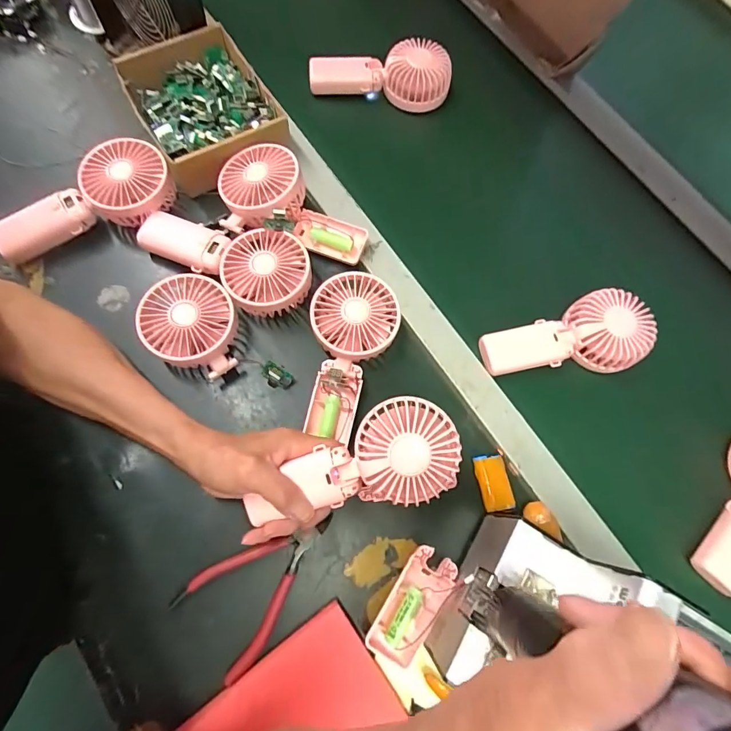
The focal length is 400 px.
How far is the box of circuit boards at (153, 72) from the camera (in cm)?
47.2
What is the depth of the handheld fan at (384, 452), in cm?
33.6
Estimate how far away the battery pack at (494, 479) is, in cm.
39.3
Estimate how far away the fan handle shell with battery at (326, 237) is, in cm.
46.1
